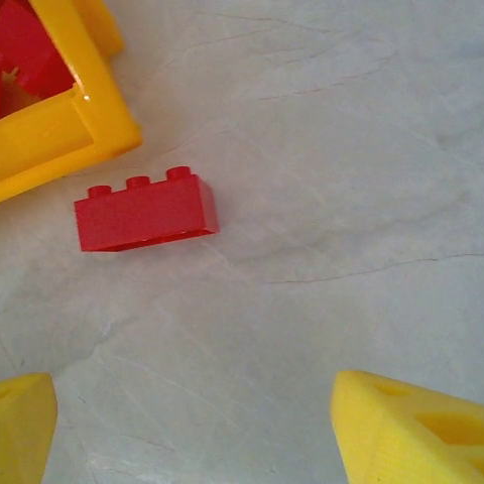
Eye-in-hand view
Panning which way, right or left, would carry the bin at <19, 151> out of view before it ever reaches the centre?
Right.
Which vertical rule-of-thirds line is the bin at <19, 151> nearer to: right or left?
Left.
